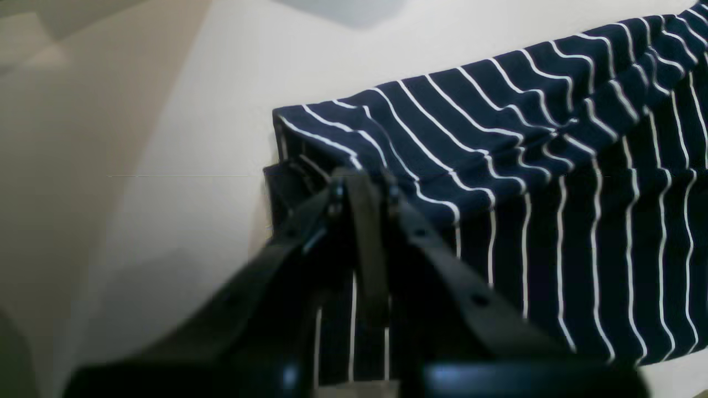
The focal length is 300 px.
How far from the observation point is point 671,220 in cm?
23.1

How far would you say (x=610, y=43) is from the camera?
24.2 cm

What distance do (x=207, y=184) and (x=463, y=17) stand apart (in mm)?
253

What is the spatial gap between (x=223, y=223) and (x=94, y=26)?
21.9 centimetres

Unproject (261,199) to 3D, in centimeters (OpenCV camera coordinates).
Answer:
(-7.7, -0.2, 23.6)

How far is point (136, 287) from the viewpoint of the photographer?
0.233m

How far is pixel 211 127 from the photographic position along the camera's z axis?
0.246 meters

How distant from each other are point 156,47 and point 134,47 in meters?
0.020

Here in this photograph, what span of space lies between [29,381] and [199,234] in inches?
6.71

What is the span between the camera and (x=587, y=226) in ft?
0.748

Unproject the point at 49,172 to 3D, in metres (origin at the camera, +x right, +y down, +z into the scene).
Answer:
(-0.256, -0.025, 0.244)

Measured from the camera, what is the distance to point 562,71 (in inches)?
9.47

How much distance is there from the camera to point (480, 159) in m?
0.224

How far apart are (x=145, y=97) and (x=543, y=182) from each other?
1.072ft

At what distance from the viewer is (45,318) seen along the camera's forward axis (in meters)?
0.229

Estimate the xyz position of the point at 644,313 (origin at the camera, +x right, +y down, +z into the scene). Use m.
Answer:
(0.217, 0.085, 0.226)

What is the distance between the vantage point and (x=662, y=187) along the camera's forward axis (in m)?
0.231

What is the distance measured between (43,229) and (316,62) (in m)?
0.258
